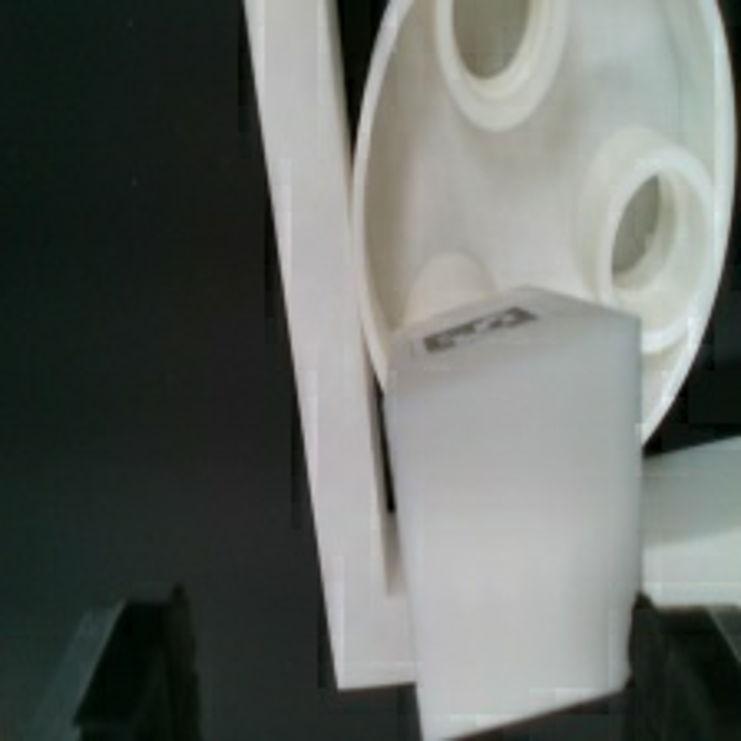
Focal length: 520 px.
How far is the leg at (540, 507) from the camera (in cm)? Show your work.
Real span ≈ 3.5 cm
Opposite edges: (401, 523), (638, 497)
Apparent span = √((638 - 401)² + (523 - 497)²) = 238 px
Depth = focal length × real span / apparent span = 520 × 3.5 / 238 = 7.6 cm
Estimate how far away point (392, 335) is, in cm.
16.0
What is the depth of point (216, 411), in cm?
18.5
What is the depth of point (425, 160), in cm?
16.1
